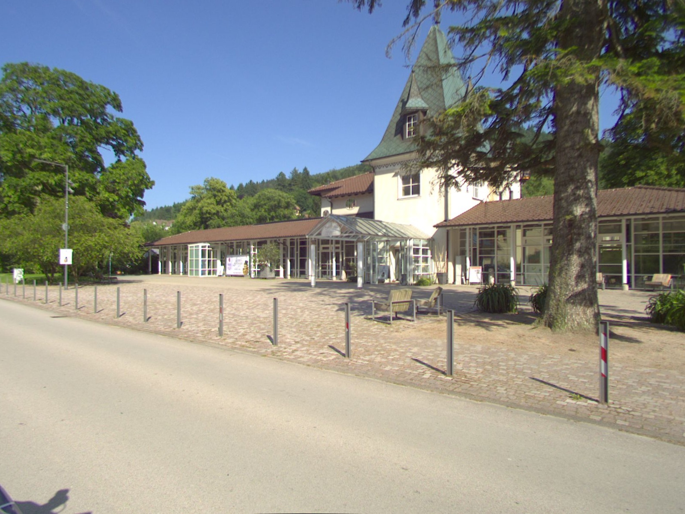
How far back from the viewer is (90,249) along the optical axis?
84.4ft

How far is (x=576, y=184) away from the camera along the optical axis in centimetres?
894

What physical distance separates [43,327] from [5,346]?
9.88ft

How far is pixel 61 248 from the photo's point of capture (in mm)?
24224

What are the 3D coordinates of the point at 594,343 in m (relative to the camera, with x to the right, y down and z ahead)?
(4.39, 1.48, 7.86)

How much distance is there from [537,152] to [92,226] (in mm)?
27431

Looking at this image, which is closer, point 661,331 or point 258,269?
point 661,331

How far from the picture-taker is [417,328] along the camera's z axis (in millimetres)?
9766

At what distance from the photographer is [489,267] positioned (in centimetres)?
2563

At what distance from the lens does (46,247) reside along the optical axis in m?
26.0

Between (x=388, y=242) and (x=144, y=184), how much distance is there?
29.7 meters

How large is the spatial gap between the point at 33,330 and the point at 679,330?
1414 centimetres

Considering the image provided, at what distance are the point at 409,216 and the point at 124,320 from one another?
19.1m

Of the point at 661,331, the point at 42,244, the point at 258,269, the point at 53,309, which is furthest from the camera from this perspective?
the point at 258,269

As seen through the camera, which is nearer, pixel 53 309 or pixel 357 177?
pixel 53 309

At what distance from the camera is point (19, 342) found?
8.02m

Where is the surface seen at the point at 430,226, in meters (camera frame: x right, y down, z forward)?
(5.28, -1.77, 26.30)

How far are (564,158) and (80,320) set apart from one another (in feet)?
45.8

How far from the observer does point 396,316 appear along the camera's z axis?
11.5 m

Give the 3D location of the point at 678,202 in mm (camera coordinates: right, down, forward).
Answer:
(14039, -2226, 19051)

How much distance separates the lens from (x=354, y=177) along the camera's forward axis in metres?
42.0

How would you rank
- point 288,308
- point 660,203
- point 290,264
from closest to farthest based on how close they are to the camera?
point 288,308, point 660,203, point 290,264

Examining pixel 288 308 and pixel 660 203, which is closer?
pixel 288 308
